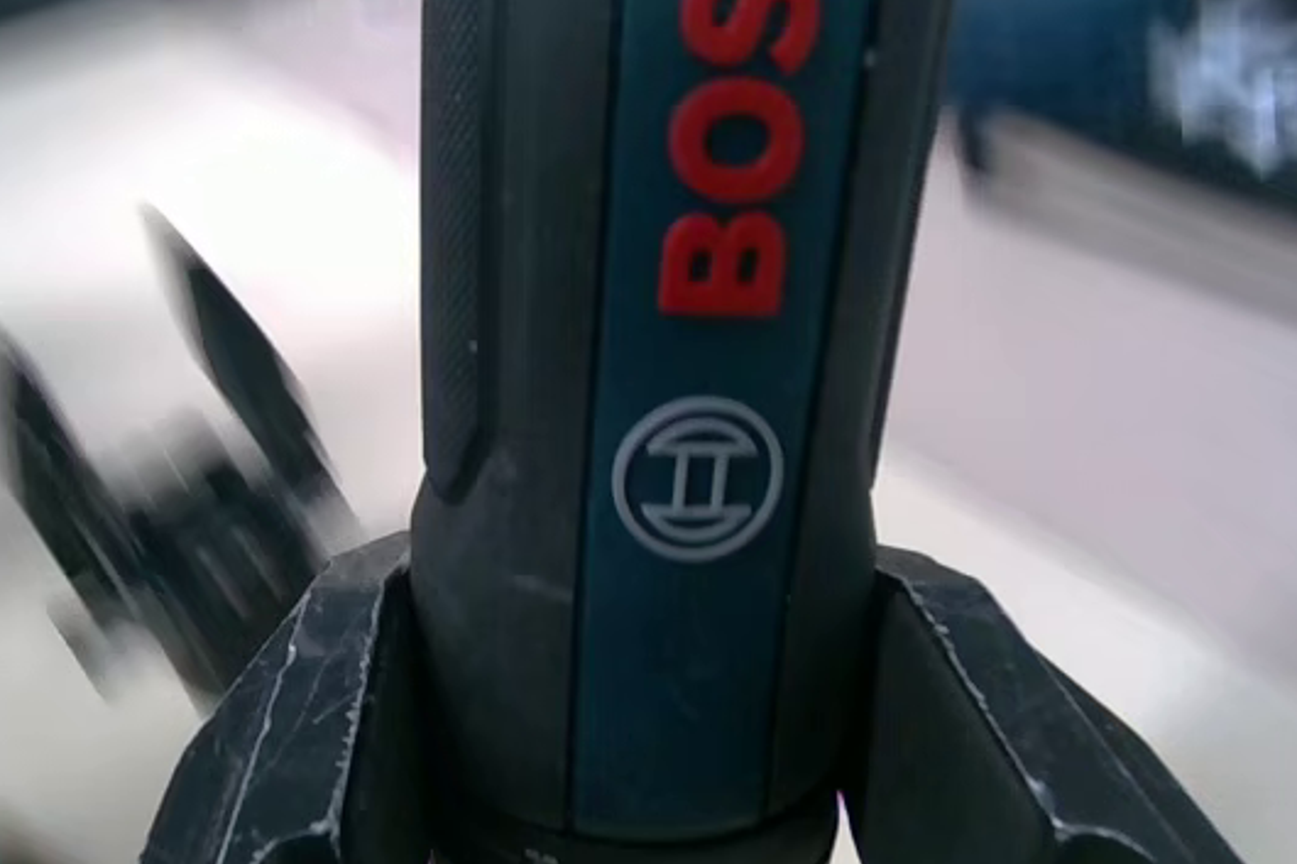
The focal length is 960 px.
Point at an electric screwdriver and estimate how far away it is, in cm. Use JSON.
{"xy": [679, 113], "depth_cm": 5.7}
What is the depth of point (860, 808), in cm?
8.1
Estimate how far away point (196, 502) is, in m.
0.244
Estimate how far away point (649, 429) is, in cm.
6.2
